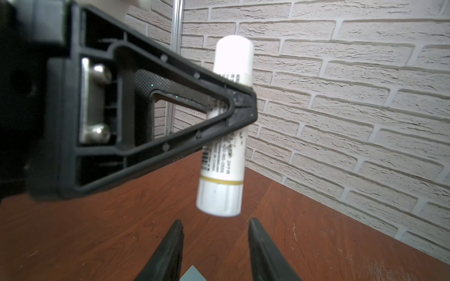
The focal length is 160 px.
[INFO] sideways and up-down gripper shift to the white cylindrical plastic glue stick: right 4 millimeters, up 33 millimeters
